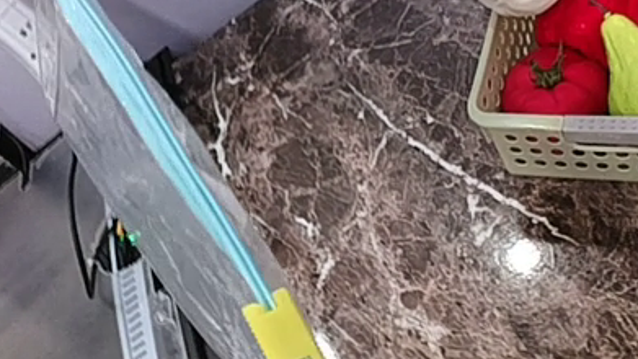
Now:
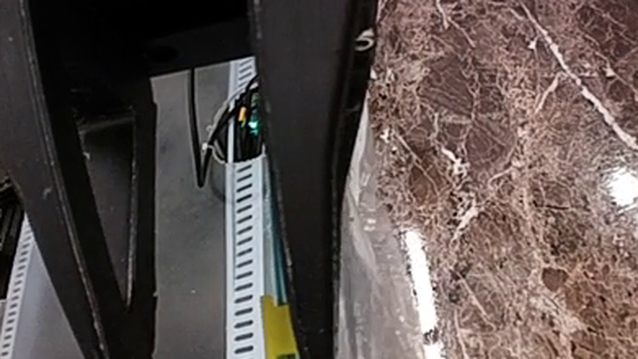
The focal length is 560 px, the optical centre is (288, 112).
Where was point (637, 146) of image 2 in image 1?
[463, 172]
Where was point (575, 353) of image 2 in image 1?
[445, 355]
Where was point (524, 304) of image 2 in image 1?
[390, 327]
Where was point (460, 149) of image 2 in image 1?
[311, 214]
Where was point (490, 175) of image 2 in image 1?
[339, 229]
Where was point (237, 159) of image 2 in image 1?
[120, 267]
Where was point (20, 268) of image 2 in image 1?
out of view
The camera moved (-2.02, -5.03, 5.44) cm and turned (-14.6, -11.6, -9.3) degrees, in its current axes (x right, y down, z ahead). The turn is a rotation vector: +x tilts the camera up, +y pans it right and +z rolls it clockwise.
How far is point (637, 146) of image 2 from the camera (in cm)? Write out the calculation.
Match in image 1: (463, 172)
Lens distortion: too large to triangulate
Depth ~ 32.6 cm
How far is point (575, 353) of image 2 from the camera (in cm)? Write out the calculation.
Match in image 1: (445, 355)
Lens distortion: too large to triangulate
Depth ~ 28.1 cm
